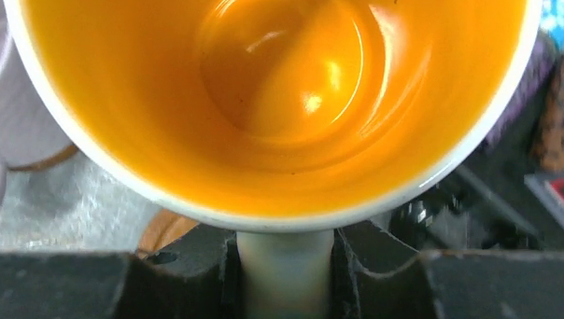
Q1. In this picture, how far from the camera is the orange-lined mug at pixel (x=272, y=50)? Round it.
A1. 5 inches

Q2. Compute the depth of the spot at pixel (x=73, y=210) in camera coordinates. Round it.
A2. 11 inches

Q3. When you look at this photo, can you tell me which of the two, the spot at pixel (x=35, y=94) or the spot at pixel (x=403, y=250), is positioned farther away from the camera that took it?
A3. the spot at pixel (x=35, y=94)

Q4. Who's farther from the camera here, the spot at pixel (x=202, y=43) or the spot at pixel (x=446, y=113)?
A4. the spot at pixel (x=202, y=43)

Q5. How far is the spot at pixel (x=345, y=28) located from the spot at pixel (x=436, y=63)? Round it.
A5. 2 inches

Q6. Which of the spot at pixel (x=345, y=28) and the spot at pixel (x=436, y=63) is at the front, depth-wise?
A6. the spot at pixel (x=436, y=63)

Q7. What's the 3D distance the spot at pixel (x=73, y=210) to the orange-lined mug at pixel (x=272, y=50)? Round it.
A7. 8 inches

Q8. The spot at pixel (x=446, y=113) is how far from the spot at pixel (x=403, y=250)? Round it.
A8. 1 inch

